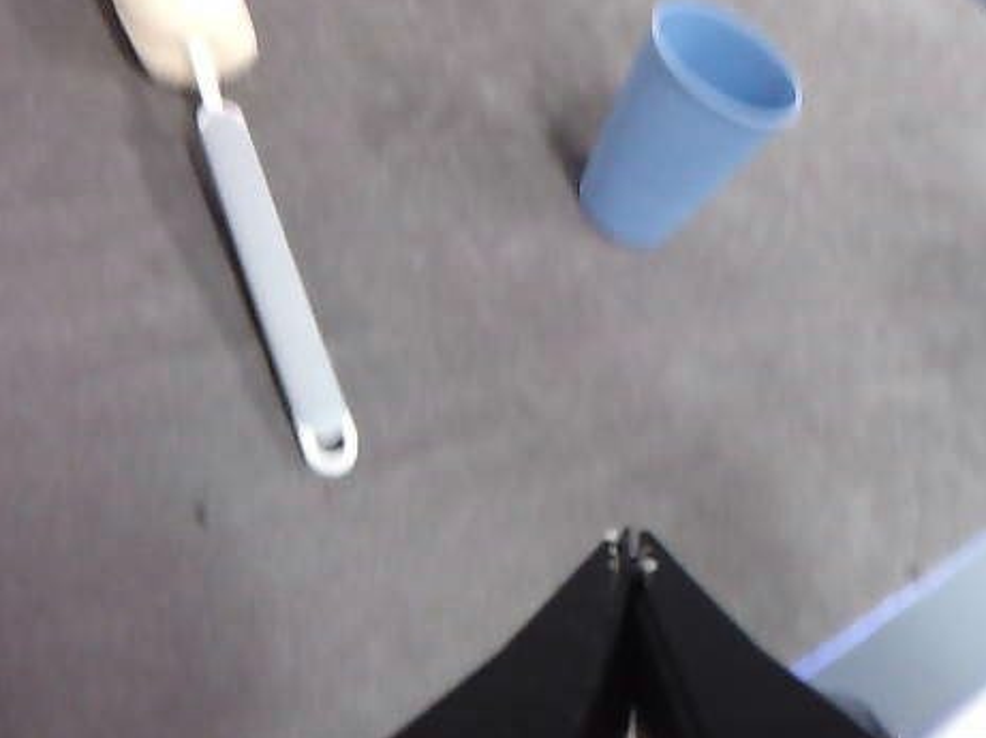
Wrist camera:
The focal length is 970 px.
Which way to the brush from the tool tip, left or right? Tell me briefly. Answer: Left.
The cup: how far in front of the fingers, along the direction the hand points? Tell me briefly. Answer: Roughly 342 mm ahead of the tips.
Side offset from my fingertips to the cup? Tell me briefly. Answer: Around 26 mm to the right.
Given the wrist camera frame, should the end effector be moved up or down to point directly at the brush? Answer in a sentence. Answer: I'd say up.
